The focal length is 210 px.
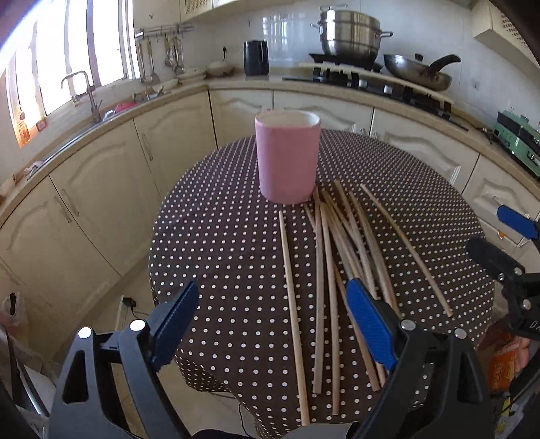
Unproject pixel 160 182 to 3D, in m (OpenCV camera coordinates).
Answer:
(-0.520, -0.204, 0.858)

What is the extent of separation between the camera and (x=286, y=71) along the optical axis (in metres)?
1.023

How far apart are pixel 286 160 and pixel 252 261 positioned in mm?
127

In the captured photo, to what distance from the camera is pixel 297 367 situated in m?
0.140

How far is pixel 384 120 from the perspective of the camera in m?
0.536

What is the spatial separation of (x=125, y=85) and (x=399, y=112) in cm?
141.0

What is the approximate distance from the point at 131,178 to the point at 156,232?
0.675 metres

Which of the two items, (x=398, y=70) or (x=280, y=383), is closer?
(x=280, y=383)

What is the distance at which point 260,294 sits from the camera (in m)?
0.191

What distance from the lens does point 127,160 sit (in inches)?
26.30

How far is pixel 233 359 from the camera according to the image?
147 mm

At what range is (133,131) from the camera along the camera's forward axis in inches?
24.83

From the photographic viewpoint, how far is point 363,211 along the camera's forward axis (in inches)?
10.62

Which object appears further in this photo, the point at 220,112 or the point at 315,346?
the point at 220,112

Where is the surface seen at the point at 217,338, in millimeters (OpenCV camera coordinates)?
(-47, 99, 159)

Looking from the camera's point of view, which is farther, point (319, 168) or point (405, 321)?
point (319, 168)

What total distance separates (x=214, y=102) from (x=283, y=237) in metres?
0.935
